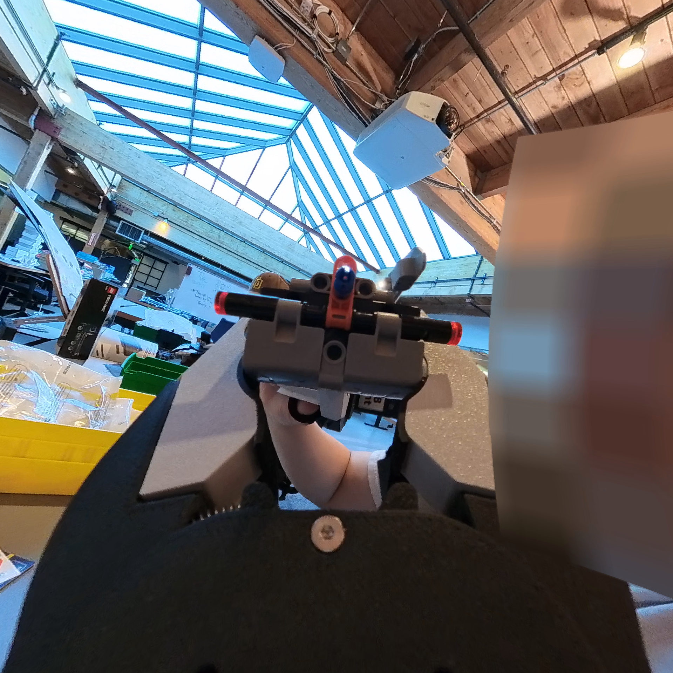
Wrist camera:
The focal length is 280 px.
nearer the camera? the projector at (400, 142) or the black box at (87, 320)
the black box
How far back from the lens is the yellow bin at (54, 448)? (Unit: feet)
1.2 ft
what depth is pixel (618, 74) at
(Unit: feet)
6.2 ft
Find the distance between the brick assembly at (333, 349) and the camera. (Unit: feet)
0.3 ft
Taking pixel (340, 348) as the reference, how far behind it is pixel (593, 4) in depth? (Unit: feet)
5.1 ft
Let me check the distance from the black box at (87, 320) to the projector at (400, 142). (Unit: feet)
7.0 ft
